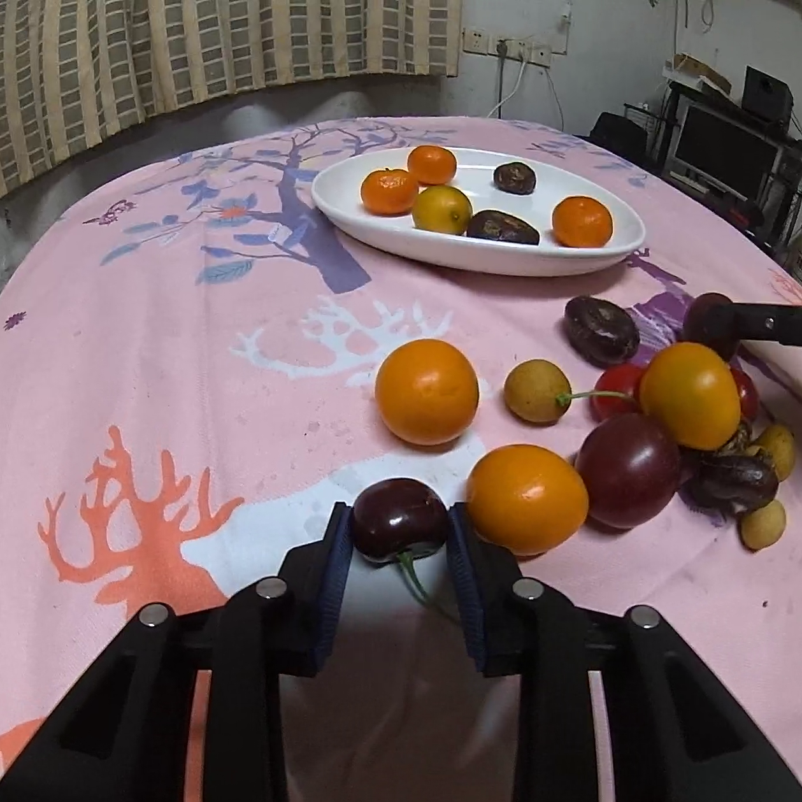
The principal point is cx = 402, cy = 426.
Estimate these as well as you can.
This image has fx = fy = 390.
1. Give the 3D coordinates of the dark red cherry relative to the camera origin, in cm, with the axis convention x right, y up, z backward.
(0.0, -2.8, -10.6)
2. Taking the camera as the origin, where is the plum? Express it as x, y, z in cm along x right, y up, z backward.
(7.2, -1.6, -10.6)
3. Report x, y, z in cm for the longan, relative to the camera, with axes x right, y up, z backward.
(5.2, 1.1, -14.2)
